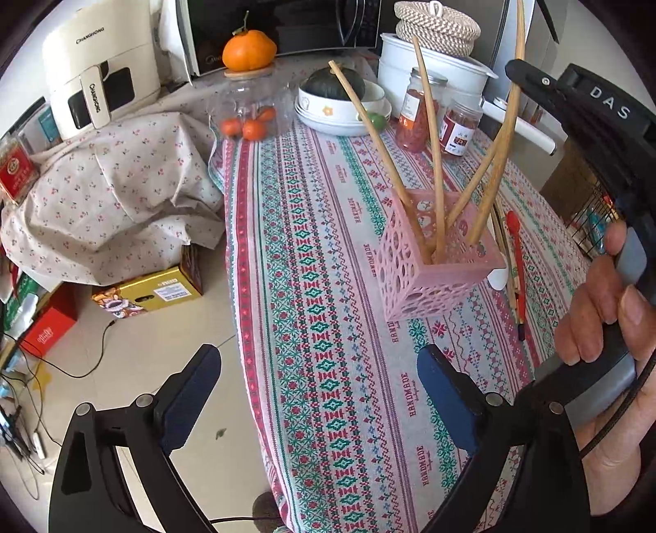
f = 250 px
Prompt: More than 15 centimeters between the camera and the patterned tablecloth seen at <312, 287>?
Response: yes

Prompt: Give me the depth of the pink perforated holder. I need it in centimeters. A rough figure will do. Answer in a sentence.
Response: The pink perforated holder sits 15 centimeters from the camera.

